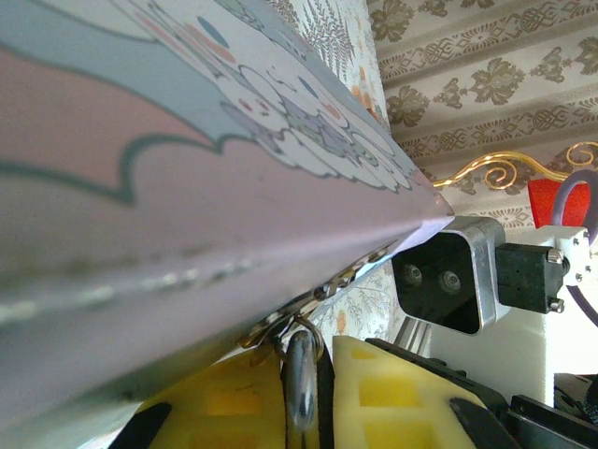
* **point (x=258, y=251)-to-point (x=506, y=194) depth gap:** 50.7 centimeters
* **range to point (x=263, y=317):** 7.8 centimeters
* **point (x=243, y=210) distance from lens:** 6.3 centimeters
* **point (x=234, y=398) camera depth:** 6.5 centimeters
